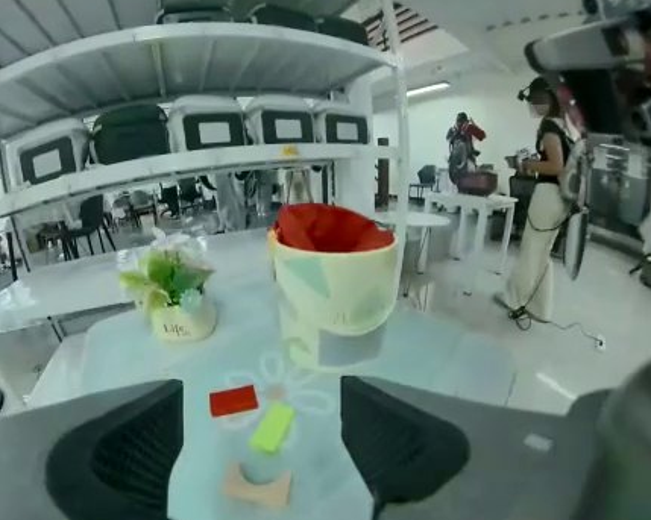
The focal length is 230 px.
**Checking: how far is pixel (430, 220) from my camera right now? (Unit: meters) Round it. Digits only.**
1.34

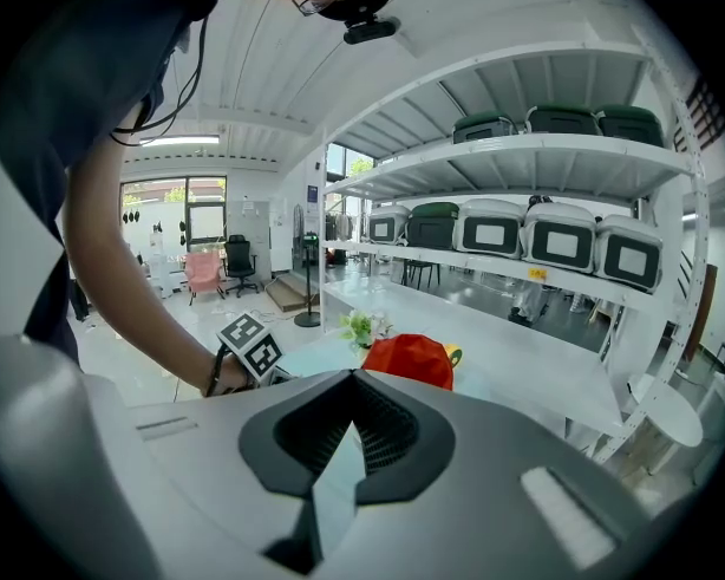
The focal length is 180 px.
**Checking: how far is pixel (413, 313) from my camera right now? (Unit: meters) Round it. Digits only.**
1.05

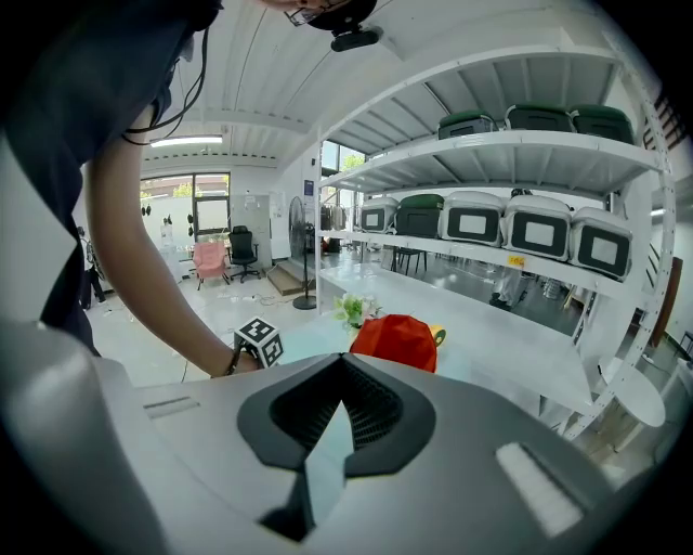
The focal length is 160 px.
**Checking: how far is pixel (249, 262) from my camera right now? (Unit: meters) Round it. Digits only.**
3.02

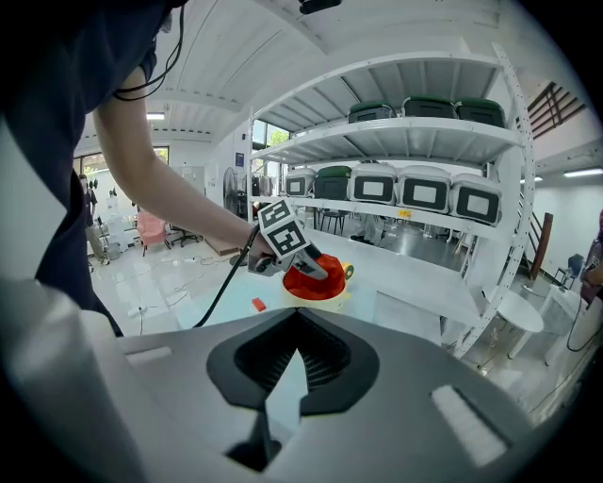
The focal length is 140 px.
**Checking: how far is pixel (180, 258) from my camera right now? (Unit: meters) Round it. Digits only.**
2.12

